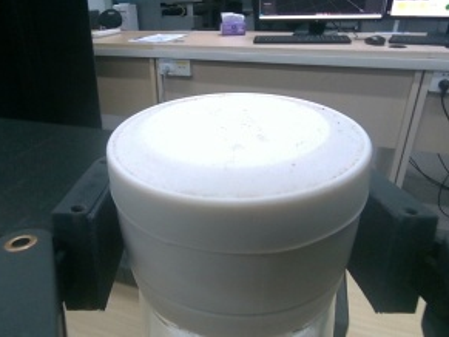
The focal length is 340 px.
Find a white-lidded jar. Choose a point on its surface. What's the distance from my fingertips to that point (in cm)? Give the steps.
Where the fingertips would meet: at (221, 171), depth ≈ 11.2 cm
White-lidded jar: at (239, 167), depth ≈ 6.1 cm
Ahead = object depth - fingertip depth = 6.1 - 11.2 = -5.1 cm
Right of the fingertips ≈ -0.1 cm
Down from the fingertips ≈ -0.4 cm
Distance = √(ahead² + right² + down²) = √((-5.1)² + (-0.1)² + (-0.4)²) = 5.1 cm
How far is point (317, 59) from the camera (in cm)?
129.5
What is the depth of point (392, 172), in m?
1.402
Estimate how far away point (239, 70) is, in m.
1.438
